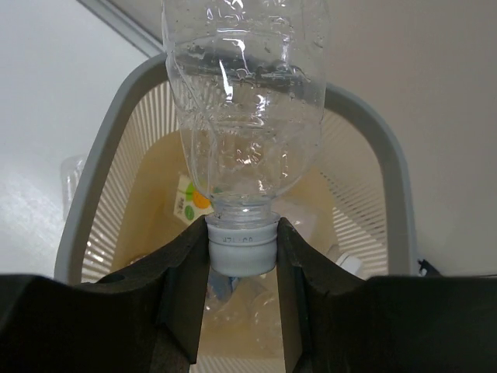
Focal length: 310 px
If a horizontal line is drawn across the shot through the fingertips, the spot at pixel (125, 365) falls below it.
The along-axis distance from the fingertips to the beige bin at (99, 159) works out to 58 mm.
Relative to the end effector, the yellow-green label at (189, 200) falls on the left.
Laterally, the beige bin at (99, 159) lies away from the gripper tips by 96 mm left.
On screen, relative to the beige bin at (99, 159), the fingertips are lower.
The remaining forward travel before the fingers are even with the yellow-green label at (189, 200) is 109 mm.
